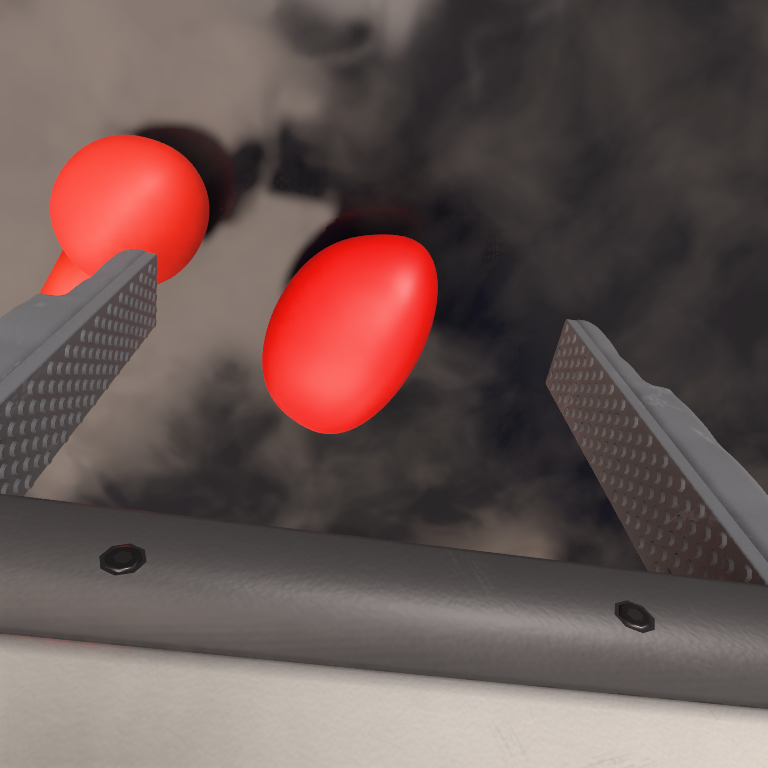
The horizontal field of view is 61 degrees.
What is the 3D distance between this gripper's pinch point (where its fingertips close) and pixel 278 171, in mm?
82

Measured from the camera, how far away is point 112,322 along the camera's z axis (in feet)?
0.529

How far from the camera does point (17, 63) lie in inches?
9.03

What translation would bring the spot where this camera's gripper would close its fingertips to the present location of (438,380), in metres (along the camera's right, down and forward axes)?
(0.032, 0.018, 0.086)

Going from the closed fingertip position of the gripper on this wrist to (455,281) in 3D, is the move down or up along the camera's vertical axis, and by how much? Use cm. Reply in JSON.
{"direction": "up", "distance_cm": 2.3}

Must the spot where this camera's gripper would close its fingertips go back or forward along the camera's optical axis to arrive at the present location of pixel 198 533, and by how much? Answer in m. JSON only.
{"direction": "back", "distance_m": 0.132}

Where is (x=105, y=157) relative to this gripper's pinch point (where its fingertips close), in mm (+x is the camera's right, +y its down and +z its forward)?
(-83, -53, 2)

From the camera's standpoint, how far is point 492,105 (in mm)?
240

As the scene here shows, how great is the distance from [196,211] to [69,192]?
0.131 feet

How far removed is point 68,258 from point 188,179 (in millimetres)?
58

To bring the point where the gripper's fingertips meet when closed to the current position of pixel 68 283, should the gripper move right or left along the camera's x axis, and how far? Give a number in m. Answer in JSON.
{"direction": "left", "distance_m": 0.109}

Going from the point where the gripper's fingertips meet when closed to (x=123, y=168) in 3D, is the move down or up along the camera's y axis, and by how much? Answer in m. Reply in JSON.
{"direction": "up", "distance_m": 0.049}

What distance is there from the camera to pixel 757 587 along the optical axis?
3.33 inches

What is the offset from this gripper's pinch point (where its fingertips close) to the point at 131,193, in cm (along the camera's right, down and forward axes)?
(-7.3, -4.0, -0.3)

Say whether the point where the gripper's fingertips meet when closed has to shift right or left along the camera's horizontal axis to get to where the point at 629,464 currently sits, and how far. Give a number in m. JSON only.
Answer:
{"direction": "right", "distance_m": 0.065}

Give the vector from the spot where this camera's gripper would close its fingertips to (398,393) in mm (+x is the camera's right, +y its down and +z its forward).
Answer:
(14, 24, 88)

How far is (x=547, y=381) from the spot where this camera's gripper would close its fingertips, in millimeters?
65

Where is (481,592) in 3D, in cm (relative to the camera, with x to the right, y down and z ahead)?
(1.1, 2.4, 7.5)

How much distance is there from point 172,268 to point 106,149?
0.142ft

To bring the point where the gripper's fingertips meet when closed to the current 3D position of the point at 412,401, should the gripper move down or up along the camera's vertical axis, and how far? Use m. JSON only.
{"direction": "down", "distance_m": 0.028}
